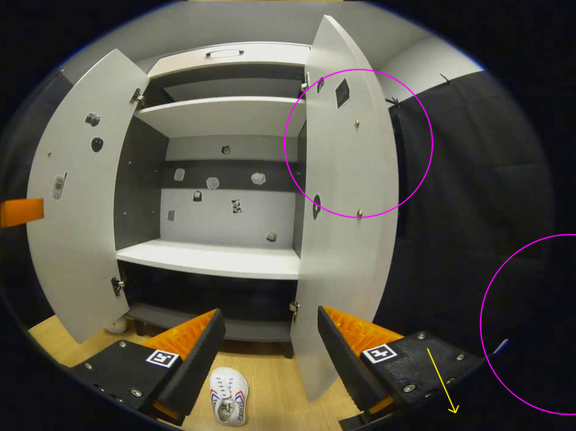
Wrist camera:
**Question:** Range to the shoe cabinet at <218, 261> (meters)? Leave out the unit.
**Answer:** 0.428

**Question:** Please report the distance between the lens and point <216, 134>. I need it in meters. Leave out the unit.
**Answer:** 0.606

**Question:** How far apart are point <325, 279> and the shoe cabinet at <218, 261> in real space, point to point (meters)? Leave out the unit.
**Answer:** 0.294

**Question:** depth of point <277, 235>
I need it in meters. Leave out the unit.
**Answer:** 0.644

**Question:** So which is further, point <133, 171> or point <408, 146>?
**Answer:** point <408, 146>

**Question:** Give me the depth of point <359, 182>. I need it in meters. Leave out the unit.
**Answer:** 0.180

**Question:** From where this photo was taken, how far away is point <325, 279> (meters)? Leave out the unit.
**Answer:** 0.239

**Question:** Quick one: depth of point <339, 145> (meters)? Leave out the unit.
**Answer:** 0.224

